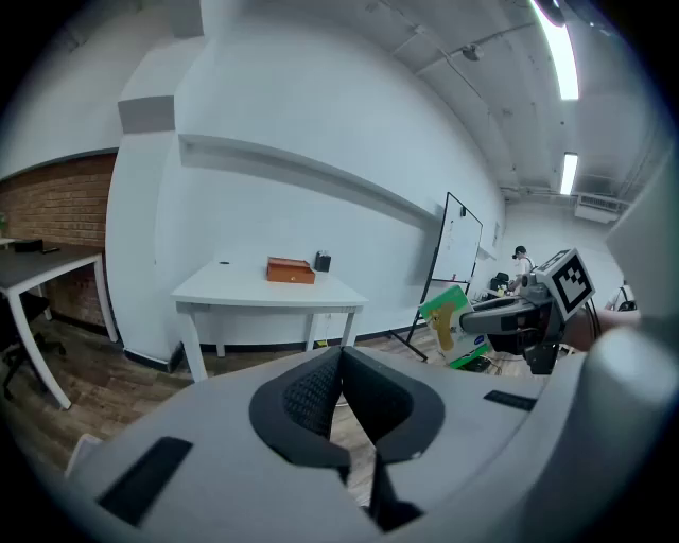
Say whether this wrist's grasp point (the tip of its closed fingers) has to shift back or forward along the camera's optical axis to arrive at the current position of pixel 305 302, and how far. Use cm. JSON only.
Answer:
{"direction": "forward", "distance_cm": 39.1}

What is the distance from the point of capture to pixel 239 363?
0.800m

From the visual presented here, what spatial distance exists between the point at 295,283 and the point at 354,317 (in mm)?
283

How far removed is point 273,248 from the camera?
2.736ft

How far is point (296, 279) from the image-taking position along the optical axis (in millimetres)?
645

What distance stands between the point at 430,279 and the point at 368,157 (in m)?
0.970

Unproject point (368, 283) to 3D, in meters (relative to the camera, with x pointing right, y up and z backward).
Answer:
(0.226, -0.090, -1.195)

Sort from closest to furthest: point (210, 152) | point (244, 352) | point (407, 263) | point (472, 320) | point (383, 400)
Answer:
point (383, 400) → point (472, 320) → point (210, 152) → point (244, 352) → point (407, 263)

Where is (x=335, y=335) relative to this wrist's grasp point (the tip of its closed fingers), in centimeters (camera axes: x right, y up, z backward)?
(-3.2, -44.3, -108.2)

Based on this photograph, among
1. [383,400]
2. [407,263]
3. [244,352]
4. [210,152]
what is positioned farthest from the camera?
[407,263]

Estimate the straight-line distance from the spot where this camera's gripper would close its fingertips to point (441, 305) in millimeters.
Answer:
173

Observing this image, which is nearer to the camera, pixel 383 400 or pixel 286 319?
pixel 383 400

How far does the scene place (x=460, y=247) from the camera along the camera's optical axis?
4.226 ft

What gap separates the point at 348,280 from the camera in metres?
1.104

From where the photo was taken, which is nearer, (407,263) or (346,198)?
(346,198)

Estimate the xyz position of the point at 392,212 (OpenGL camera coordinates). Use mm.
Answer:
(392, 438, -1108)

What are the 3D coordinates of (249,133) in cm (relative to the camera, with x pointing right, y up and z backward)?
(-39.6, 62.0, -52.4)

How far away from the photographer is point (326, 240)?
0.955 metres

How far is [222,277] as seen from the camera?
1.793ft

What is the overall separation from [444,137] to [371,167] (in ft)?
3.554

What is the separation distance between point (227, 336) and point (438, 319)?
1.036 metres

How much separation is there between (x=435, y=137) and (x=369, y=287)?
149.1cm

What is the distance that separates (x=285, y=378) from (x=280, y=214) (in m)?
0.866

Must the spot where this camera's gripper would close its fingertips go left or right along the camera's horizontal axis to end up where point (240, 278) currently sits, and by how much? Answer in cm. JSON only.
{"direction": "left", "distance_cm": 40.2}

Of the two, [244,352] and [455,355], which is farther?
[244,352]

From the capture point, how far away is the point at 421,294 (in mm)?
1582

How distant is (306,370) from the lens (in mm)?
73
